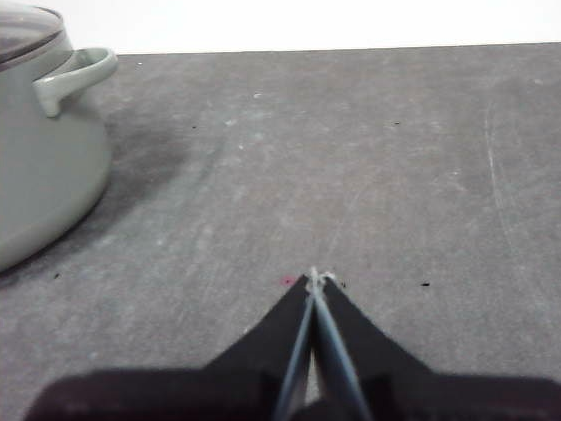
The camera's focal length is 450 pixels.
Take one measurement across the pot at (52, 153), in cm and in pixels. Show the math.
Physical size ≈ 17.5 cm
Edges: (53, 239), (54, 12)
Apparent size = √((54 - 53)² + (239 - 12)²) = 227 px
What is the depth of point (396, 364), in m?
0.082
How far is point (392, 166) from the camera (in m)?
0.409
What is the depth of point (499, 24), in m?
0.690
